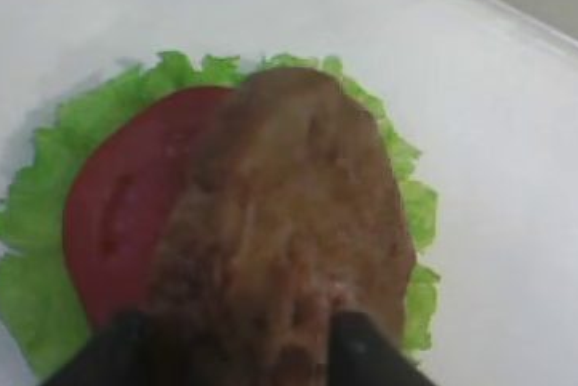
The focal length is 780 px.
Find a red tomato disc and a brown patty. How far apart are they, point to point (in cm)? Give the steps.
Red tomato disc: at (120, 199), depth ≈ 20.3 cm
Brown patty: at (284, 236), depth ≈ 12.8 cm
Gap across the image ≈ 3.9 cm
Depth gap = 20.3 - 12.8 = 7.5 cm
Straight-line distance = √(gap across the image² + depth gap²) = √(3.9² + 7.5²) = 8.5 cm
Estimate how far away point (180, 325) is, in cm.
12.2
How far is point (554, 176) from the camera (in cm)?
23.5
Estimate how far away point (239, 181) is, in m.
0.12
